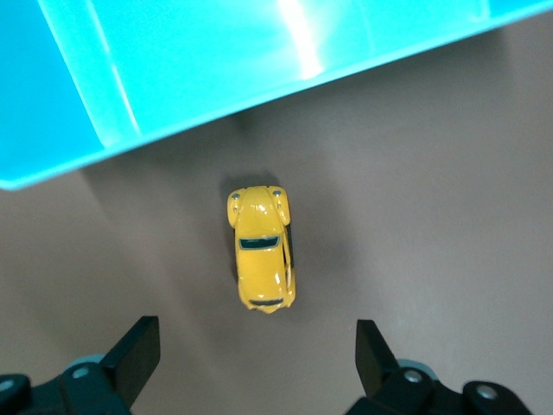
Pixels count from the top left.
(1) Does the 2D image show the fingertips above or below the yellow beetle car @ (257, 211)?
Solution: below
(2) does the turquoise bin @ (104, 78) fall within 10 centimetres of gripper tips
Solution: no
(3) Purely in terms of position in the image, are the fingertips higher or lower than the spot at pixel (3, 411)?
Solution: higher
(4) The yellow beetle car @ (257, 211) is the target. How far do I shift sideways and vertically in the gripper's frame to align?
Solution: left 6 millimetres; up 54 millimetres
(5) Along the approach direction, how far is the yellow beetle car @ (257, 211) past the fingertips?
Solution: about 90 millimetres
